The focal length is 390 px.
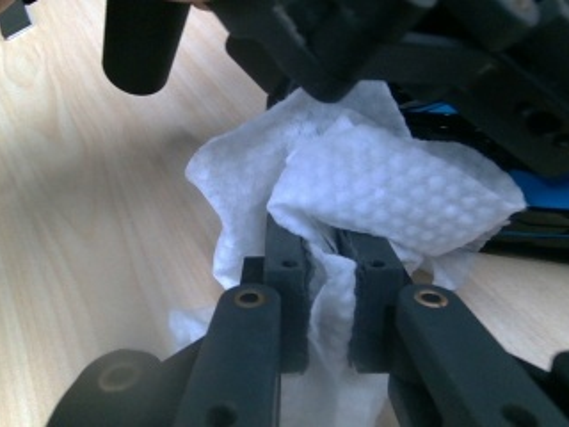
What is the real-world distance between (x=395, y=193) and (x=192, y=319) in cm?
6.6

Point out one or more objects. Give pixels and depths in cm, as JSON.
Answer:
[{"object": "wipe", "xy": [368, 187], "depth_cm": 7.8}]

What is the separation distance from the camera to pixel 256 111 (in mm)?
161

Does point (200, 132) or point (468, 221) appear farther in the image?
point (200, 132)

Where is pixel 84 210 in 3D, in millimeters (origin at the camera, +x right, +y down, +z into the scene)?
(-80, -1, 154)

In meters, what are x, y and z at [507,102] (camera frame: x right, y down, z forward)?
(0.038, -0.019, 0.066)

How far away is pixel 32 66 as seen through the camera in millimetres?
231

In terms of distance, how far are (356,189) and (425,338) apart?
0.033m

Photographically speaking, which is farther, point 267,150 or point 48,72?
point 48,72

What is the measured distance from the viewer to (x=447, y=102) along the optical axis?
0.073 meters

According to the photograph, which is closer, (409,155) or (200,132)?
(409,155)

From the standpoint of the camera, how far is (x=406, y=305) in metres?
0.061

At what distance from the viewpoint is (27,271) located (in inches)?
5.67

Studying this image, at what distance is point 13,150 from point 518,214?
21.6 cm

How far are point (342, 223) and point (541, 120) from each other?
40 millimetres

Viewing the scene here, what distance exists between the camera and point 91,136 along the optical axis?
18.0cm

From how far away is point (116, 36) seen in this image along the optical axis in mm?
121

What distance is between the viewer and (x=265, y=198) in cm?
9.1
